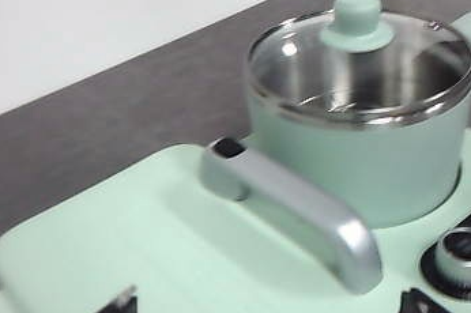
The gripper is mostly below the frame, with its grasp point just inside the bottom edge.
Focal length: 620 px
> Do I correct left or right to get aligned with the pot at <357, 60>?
right
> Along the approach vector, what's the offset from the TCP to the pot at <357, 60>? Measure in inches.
12.3 inches
